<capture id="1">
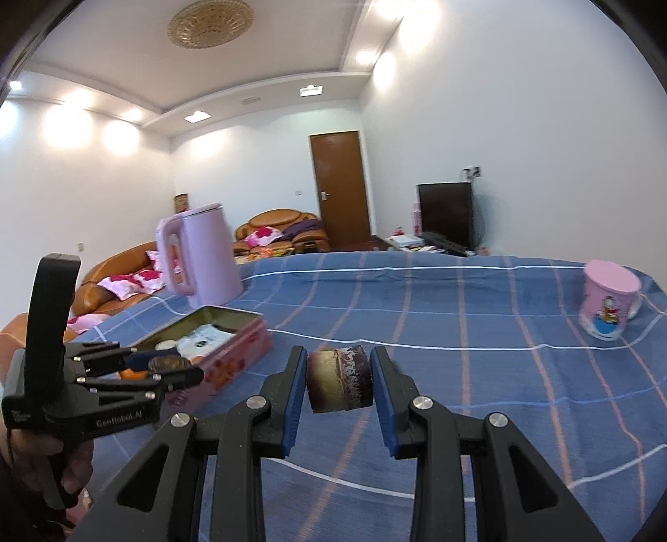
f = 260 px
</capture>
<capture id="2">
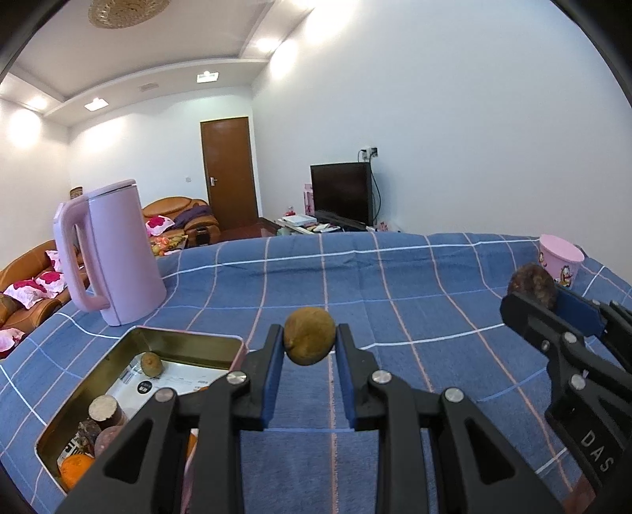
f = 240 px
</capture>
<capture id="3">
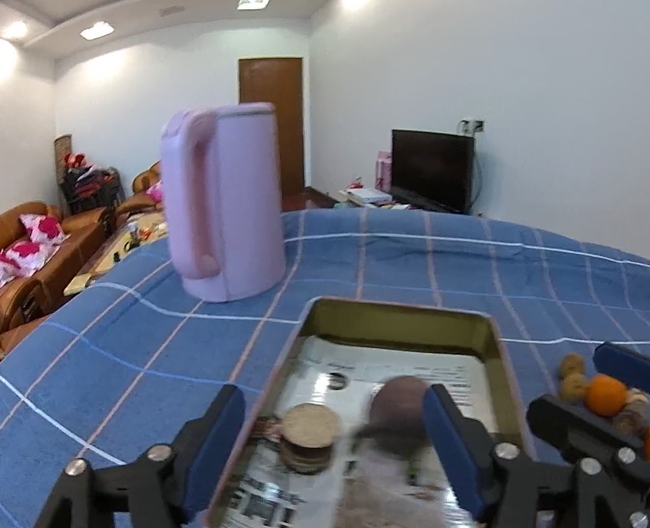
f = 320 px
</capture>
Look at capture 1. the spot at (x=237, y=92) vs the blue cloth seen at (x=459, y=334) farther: the spot at (x=237, y=92)
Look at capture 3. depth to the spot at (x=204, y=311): 0.3m
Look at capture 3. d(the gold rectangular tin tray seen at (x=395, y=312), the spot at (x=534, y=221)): 1.4m
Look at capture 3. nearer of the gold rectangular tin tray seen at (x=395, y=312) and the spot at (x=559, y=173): the gold rectangular tin tray seen at (x=395, y=312)
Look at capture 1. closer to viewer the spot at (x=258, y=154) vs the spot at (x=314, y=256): the spot at (x=314, y=256)
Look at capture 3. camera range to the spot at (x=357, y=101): 2.8m
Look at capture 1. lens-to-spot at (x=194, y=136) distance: 3.6m
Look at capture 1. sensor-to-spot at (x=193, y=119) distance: 3.2m
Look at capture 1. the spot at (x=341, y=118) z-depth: 3.8m
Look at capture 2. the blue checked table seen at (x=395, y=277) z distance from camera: 0.3m
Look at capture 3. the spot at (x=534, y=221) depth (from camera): 1.3m
